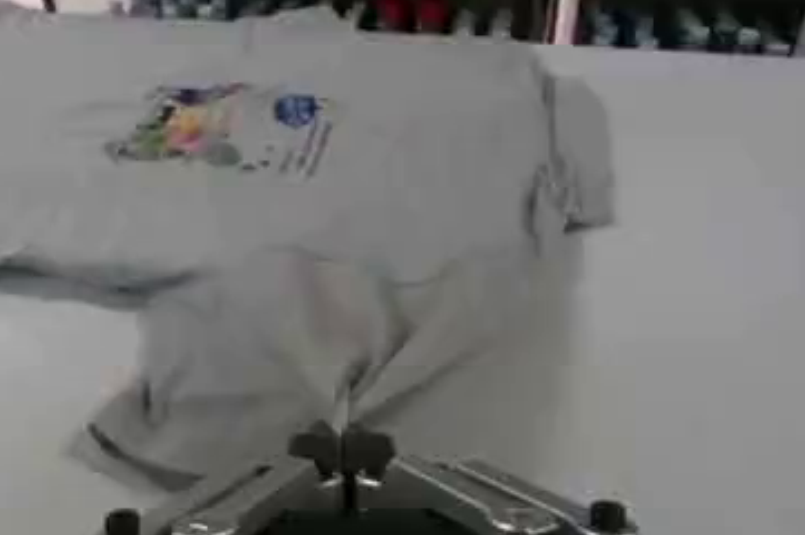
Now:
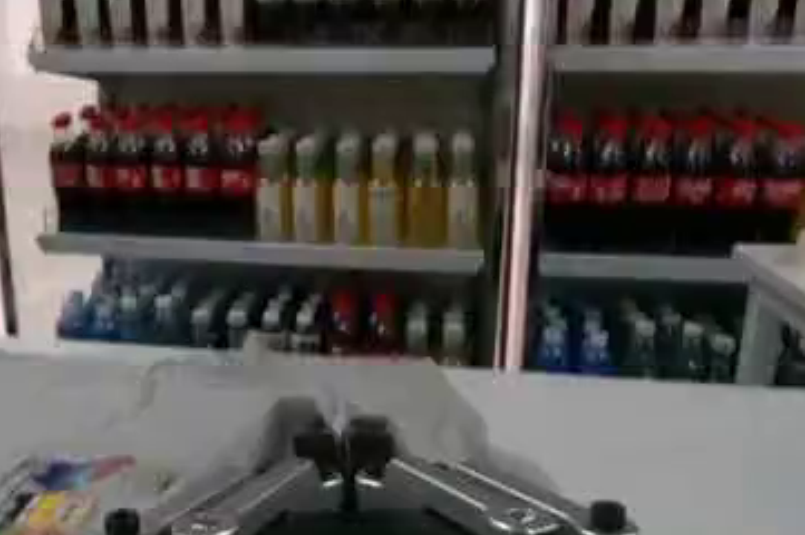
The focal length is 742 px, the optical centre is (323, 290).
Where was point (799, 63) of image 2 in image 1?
out of view
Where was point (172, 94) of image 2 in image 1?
out of view
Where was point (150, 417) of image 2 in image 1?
[228, 83]
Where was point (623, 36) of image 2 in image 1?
out of view
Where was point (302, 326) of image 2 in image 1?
hidden
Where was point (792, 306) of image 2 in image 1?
out of view
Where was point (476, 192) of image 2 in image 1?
out of view
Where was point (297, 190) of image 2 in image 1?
out of view
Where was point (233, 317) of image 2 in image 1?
hidden
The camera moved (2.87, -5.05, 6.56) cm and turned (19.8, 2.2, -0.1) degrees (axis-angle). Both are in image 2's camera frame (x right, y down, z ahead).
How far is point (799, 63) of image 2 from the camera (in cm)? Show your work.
Same point in image 1: out of view, so can't triangulate
Estimated depth: about 119.2 cm
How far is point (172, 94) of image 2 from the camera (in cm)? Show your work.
Same point in image 1: out of view, so can't triangulate
Estimated depth: about 169.9 cm
